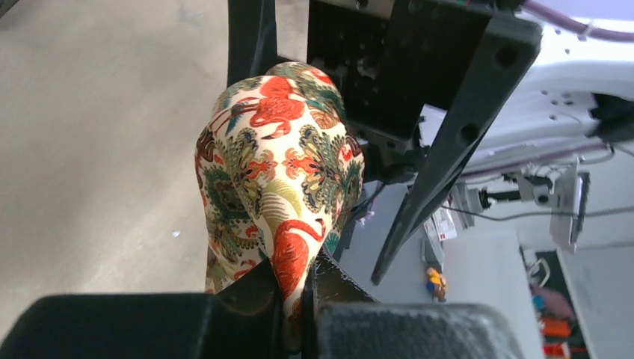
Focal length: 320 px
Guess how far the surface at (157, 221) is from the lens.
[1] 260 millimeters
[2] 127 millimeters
[1] 260 millimeters
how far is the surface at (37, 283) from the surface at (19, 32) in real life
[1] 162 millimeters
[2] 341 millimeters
[1] 162 millimeters
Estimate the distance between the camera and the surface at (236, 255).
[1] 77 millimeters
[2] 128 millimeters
[2] 128 millimeters
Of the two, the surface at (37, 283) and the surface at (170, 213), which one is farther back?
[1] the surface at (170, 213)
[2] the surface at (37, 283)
[1] the surface at (170, 213)
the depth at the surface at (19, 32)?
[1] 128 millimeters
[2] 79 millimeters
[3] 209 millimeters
[3] 209 millimeters
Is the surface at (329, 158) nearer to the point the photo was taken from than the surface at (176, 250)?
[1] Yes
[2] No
[1] Yes
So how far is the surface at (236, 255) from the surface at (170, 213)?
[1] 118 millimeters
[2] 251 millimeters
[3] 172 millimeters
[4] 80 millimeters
[3] 172 millimeters
